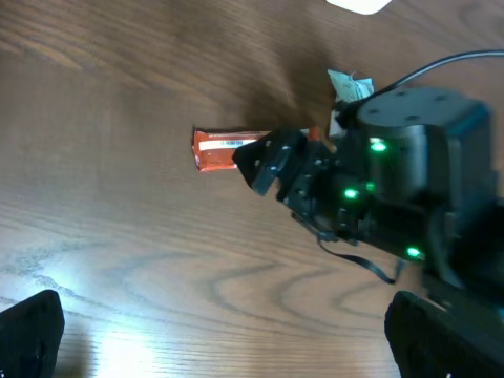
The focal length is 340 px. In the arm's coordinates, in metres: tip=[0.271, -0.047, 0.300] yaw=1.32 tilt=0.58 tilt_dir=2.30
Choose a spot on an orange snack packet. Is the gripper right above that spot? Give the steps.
Orange snack packet: at (215, 145)
Going straight down, the gripper lands at: (127, 222)
Error right in the image ≈ 0.101 m
Error up in the image ≈ 0.091 m
Image right, in the arm's axes = (cos(yaw), sin(yaw)) = (cos(1.32), sin(1.32)) = (0.248, 0.969)
Image up, in the arm's axes = (-sin(yaw), cos(yaw)) = (-0.969, 0.248)
Move = error right × image right + error up × image up = 0.101 × (0.248, 0.969) + 0.091 × (-0.969, 0.248) = (-0.063, 0.120) m
New position = tip + move = (0.271, -0.047) + (-0.063, 0.120) = (0.208, 0.073) m
Distance to move = √((-0.063)² + 0.120²) = 0.136 m
Lined up (within 0.02 m)? 0.136 ≥ 0.02, so no
